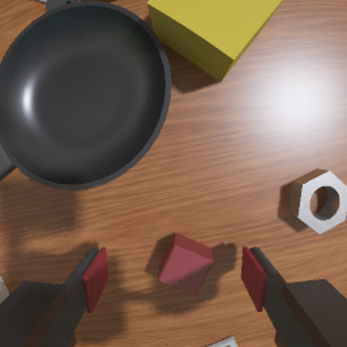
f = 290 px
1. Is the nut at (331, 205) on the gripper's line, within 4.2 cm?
No.
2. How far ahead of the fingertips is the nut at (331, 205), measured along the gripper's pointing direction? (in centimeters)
1.0 cm.
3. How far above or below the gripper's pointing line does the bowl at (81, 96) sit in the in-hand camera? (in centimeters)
It's 9.2 cm up.
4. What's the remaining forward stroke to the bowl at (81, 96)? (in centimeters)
Roughly 2.0 cm.
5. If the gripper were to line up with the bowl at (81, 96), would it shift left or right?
Pretty sure it's left.
